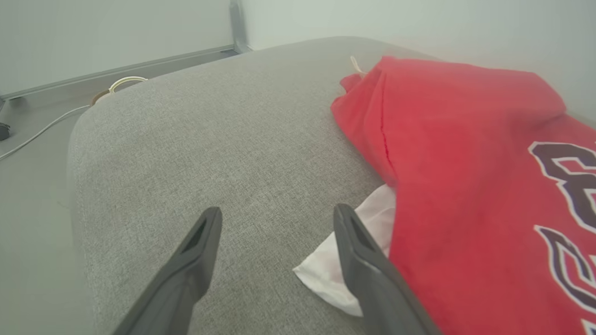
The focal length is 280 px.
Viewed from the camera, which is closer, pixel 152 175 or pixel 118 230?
pixel 118 230

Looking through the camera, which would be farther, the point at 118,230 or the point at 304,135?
the point at 304,135

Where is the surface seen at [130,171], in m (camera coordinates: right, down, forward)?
(-0.147, 0.003, 0.233)

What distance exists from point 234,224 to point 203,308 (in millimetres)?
55

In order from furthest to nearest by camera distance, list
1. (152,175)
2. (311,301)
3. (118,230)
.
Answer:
(152,175) → (118,230) → (311,301)

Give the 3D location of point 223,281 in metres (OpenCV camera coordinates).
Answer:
(-0.043, 0.065, 0.153)

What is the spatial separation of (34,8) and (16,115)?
1.276 feet

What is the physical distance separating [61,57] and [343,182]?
1.209 metres

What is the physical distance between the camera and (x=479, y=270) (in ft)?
0.380

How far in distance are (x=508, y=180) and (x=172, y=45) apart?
4.325ft

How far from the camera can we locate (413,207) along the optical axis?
0.445 ft

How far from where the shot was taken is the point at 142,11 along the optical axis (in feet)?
3.416

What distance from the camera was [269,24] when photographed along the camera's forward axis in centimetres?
113.3

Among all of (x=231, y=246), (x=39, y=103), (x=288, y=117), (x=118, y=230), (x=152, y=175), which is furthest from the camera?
(x=39, y=103)

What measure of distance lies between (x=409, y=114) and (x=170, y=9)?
124.6 centimetres

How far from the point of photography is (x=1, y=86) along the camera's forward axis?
85.6 cm

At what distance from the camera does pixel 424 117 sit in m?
0.173

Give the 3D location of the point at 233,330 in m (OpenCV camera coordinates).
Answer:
(-0.033, 0.084, 0.135)

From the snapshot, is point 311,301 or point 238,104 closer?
point 311,301

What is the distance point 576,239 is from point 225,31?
55.65 inches

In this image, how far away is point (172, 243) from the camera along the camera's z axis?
6.89 inches

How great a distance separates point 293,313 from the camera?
0.452ft

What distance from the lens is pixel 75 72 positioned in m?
0.983
